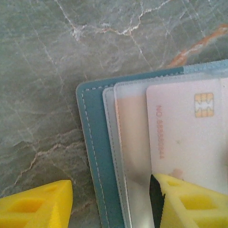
lens-to-bench at (16, 95) distance - 0.09 metres
pixel (140, 99) observed depth - 0.09 metres
viewer distance to pixel (222, 83) - 0.09 metres
pixel (105, 39) to the bench at (16, 95) straight line - 0.05 metres
pixel (105, 39) depth (from camera) - 0.09 metres
distance from camera to pixel (211, 136) - 0.09 metres
